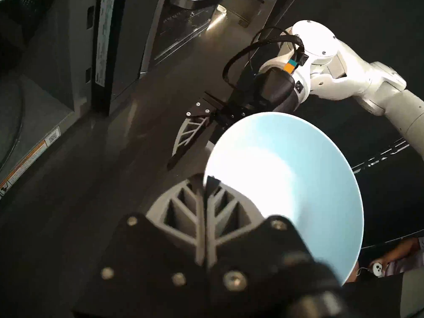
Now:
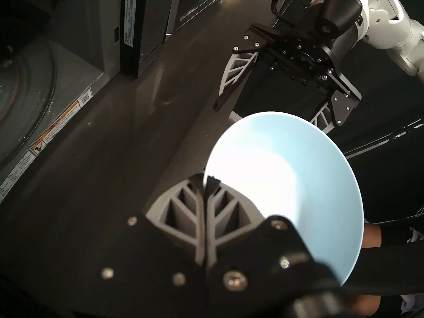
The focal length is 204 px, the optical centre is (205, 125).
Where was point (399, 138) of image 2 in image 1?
[372, 166]
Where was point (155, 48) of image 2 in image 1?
[128, 86]
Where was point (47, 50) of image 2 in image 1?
[18, 85]
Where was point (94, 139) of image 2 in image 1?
[60, 180]
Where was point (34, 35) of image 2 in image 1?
[7, 68]
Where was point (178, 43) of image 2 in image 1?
[153, 79]
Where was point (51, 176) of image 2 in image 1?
[16, 217]
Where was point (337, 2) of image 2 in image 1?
moved
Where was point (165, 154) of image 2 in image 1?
[133, 196]
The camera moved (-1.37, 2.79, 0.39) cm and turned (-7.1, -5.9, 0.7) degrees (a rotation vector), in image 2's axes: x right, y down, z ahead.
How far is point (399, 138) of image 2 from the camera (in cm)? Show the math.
Match in image 1: (372, 166)
Lens distortion: too large to triangulate
Depth ≈ 95.0 cm
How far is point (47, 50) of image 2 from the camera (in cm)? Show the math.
Match in image 1: (18, 85)
Lens distortion: too large to triangulate
Depth ≈ 31.3 cm
